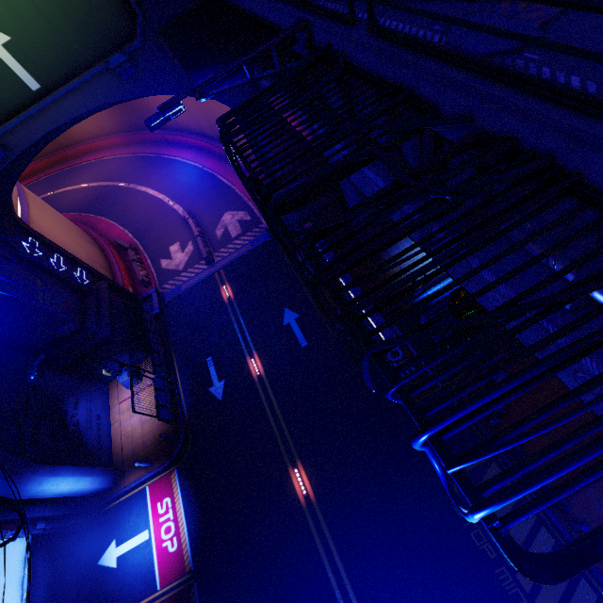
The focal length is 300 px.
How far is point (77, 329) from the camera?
1628cm

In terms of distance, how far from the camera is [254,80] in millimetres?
5352

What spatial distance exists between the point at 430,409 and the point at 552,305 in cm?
113

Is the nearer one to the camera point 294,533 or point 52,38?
point 52,38

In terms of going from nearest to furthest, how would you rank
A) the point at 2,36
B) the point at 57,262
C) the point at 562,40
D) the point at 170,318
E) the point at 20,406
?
the point at 562,40
the point at 2,36
the point at 20,406
the point at 57,262
the point at 170,318

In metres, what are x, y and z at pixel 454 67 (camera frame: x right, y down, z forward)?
(1.58, -2.41, 3.10)

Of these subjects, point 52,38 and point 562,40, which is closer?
point 562,40

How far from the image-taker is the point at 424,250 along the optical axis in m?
2.56

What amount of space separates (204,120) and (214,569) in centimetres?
3131

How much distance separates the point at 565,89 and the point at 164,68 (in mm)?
11945

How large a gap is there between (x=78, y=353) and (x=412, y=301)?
1840 cm

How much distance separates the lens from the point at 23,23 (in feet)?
25.7

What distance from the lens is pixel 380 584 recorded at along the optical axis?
11.1m

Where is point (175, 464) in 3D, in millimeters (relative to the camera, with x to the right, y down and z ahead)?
(-6623, 8607, 15875)

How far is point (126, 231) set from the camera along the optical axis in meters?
28.6

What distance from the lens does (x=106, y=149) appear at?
39.6m

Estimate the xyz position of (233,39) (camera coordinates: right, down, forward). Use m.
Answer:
(-1.56, -5.98, 6.88)

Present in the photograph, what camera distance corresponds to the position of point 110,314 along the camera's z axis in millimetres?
18266

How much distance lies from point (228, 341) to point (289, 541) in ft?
34.3

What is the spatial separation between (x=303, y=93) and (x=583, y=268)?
4.32 meters

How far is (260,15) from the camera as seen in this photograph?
6.84 metres

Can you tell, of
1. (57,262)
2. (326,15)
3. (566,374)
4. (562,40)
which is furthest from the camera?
(57,262)
